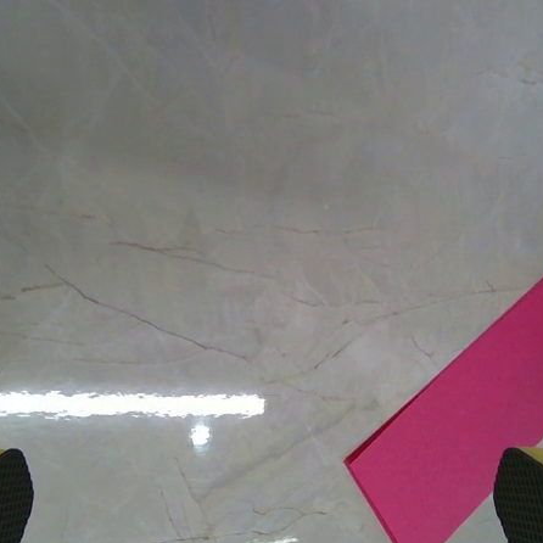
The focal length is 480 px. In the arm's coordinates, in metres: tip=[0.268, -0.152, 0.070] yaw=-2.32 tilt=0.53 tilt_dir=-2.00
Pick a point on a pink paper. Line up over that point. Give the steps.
Pink paper: pixel (425, 469)
Going straight down, the gripper lands at: (167, 367)
Gap right in the picture ≈ 0.114 m
Gap up in the picture ≈ -0.077 m
Picture right, in the arm's axes = (cos(yaw), sin(yaw)) = (cos(-2.32), sin(-2.32)) = (-0.681, -0.732)
Picture up, in the arm's axes = (-sin(yaw), cos(yaw)) = (0.732, -0.681)
Move = gap right × picture right + gap up × picture up = 0.114 × (-0.681, -0.732) + (-0.077) × (0.732, -0.681) = (-0.134, -0.031) m
Target = tip + move = (0.268, -0.152) + (-0.134, -0.031) = (0.134, -0.183) m
Length of the move = √((-0.134)² + (-0.031)²) = 0.138 m
Lined up before the move (within 0.02 m)? 0.138 ≥ 0.02, so no
